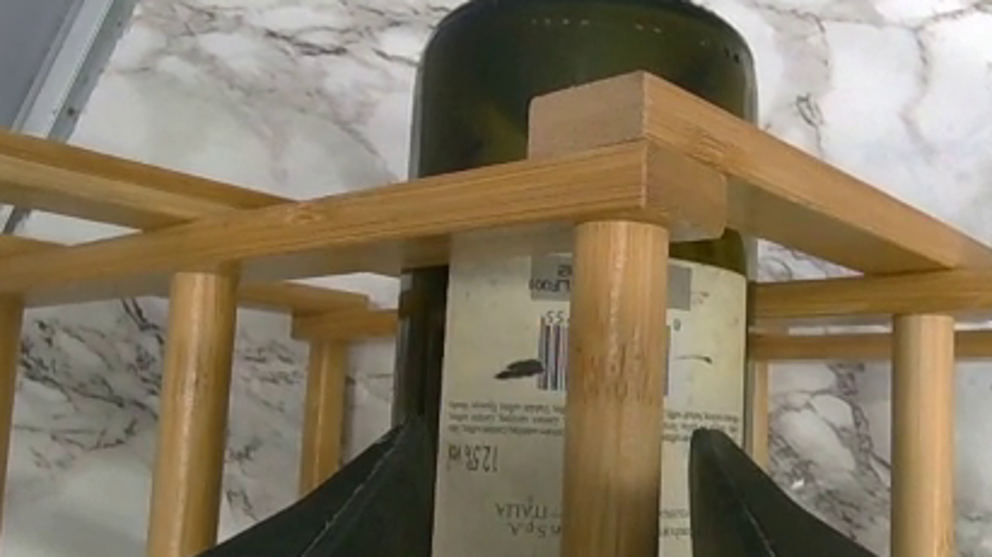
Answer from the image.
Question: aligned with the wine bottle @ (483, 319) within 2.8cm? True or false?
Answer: true

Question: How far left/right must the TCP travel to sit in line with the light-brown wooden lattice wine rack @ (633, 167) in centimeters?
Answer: right 1.1cm

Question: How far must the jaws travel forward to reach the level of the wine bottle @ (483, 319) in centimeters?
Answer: about 2.5cm

